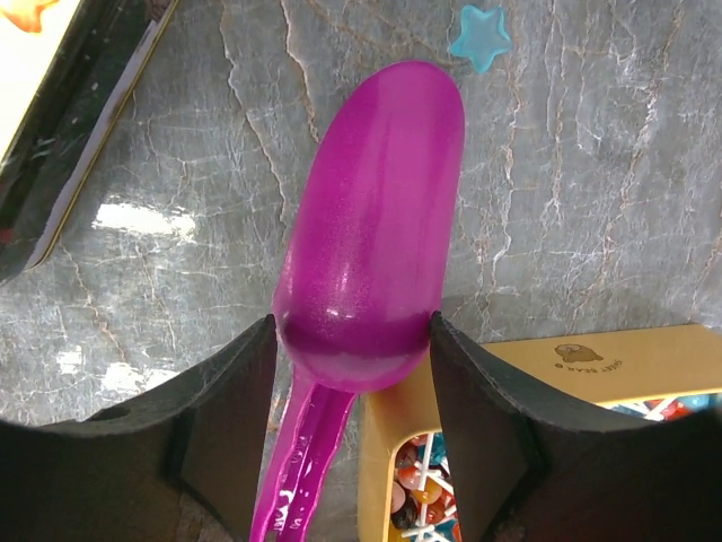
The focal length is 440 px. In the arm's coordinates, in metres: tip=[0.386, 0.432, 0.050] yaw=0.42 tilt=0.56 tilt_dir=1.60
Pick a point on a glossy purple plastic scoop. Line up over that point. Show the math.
Glossy purple plastic scoop: pixel (357, 298)
Where the gripper would land: (353, 333)
Offset right in the image ~ -0.001 m
Offset up in the image ~ 0.016 m
Image right, in the arm's axes = (cos(yaw), sin(yaw)) = (cos(0.42), sin(0.42)) = (0.913, 0.408)
Image up, in the arm's axes = (-sin(yaw), cos(yaw)) = (-0.408, 0.913)
Move = offset right * image right + offset up * image up = -0.001 * (0.913, 0.408) + 0.016 * (-0.408, 0.913) = (-0.007, 0.014) m
Goal = tip + move = (0.386, 0.432) + (-0.007, 0.014) = (0.379, 0.446) m
Length of the move = sqrt((-0.007)**2 + 0.014**2) = 0.016 m
Lined up before the move (within 0.02 m)? 0.016 < 0.02, so yes
